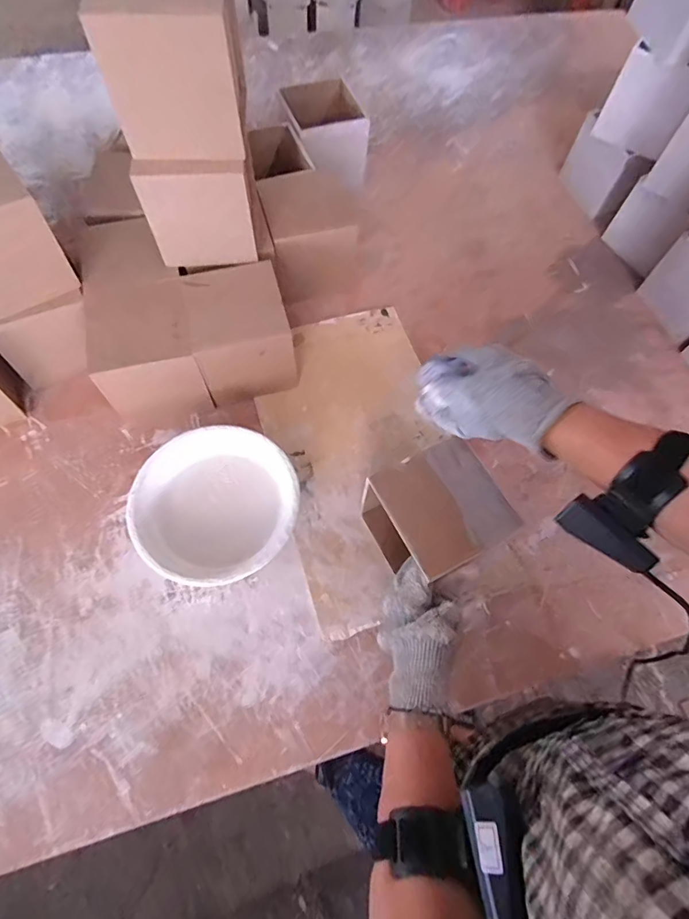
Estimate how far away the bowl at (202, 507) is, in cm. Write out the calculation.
Edges: (125, 509), (299, 508)
Real span ≈ 19.0 cm
Span in the image = √((299 - 125)² + (509 - 508)²) = 174 px
Focal length ≈ 460 px
Depth = focal length · real span / span in the image = 460 · 19.0 / 174 = 50.2 cm
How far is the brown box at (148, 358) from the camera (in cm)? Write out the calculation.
Edges: (124, 285), (160, 420)
Real span ≈ 16.7 cm
Span in the image = √((160 - 124)² + (420 - 285)²) = 140 px
Depth = focal length · real span / span in the image = 460 · 16.7 / 140 = 54.9 cm
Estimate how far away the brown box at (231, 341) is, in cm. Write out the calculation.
Edges: (225, 268), (256, 396)
Real span ≈ 16.1 cm
Span in the image = √((256 - 225)² + (396 - 268)²) = 132 px
Depth = focal length · real span / span in the image = 460 · 16.1 / 132 = 56.1 cm
